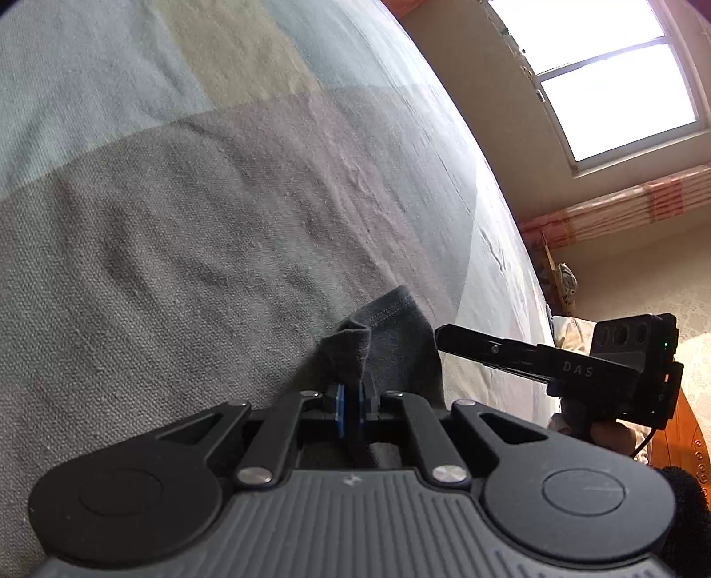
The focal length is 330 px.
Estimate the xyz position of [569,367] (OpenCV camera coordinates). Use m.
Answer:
(0.133, 0.042, 0.170)

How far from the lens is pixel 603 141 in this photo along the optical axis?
5.156 ft

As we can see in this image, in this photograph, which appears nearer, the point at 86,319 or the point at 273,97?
the point at 86,319

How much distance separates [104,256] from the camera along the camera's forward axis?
7.5 cm

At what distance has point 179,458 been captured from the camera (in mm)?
59

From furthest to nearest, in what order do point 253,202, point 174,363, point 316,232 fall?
point 316,232
point 253,202
point 174,363

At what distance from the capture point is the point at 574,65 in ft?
4.43

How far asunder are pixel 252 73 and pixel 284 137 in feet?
0.15

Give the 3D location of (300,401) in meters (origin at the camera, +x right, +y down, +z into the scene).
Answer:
(-0.015, 0.029, 0.092)

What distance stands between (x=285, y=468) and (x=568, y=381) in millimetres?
183

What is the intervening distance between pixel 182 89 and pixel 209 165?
0.138ft

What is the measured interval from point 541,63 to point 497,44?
0.32 metres

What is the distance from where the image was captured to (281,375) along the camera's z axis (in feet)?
0.38

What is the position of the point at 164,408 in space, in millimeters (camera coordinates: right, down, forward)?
(-53, 31, 79)

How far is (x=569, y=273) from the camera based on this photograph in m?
1.52

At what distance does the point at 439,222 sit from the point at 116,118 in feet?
0.90

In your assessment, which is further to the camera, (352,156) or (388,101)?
(388,101)

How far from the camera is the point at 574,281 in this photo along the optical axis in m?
1.52

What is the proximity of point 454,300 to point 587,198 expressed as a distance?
2245 mm

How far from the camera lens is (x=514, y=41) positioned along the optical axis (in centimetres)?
139.4

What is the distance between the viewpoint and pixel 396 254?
8.31 inches

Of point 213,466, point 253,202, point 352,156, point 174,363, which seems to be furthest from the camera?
point 352,156
